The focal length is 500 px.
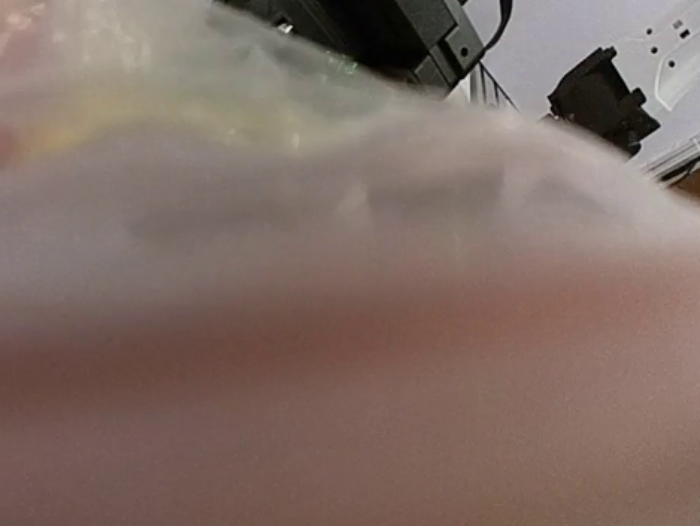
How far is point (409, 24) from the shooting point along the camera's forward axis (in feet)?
0.44

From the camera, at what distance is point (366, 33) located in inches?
6.06

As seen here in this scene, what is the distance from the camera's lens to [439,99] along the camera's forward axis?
0.506 ft

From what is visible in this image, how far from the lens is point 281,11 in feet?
0.46

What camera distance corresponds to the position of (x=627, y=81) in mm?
350

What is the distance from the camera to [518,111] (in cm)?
64.5

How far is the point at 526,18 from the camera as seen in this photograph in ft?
1.81

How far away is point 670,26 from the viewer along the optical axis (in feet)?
1.04

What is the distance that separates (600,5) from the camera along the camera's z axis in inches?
20.33
